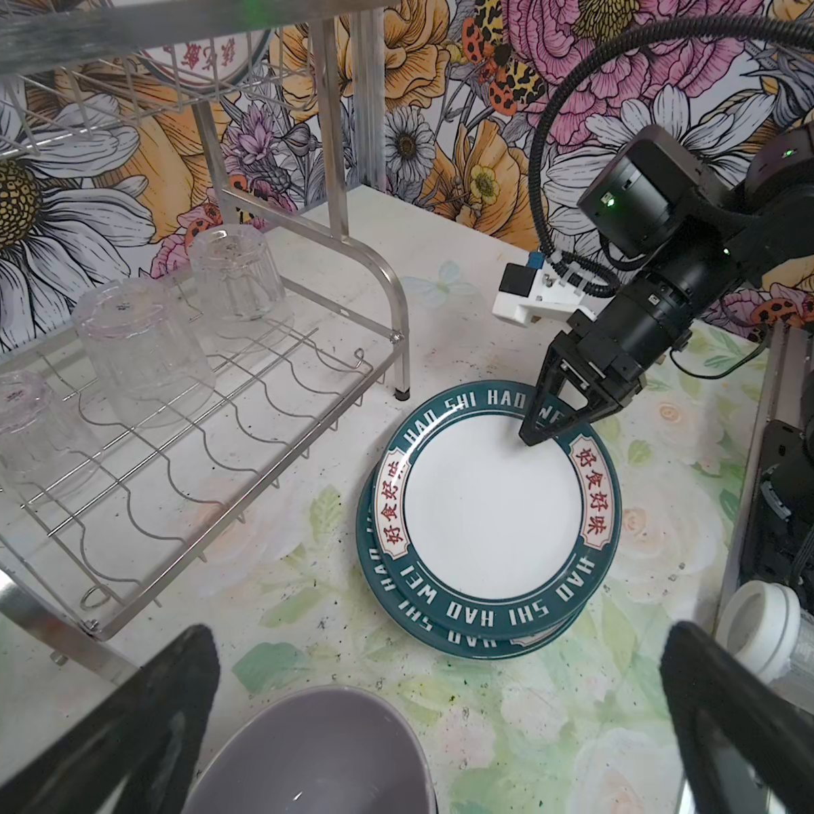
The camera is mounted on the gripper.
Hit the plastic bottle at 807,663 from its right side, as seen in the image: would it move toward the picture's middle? yes
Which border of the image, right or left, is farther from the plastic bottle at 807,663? left
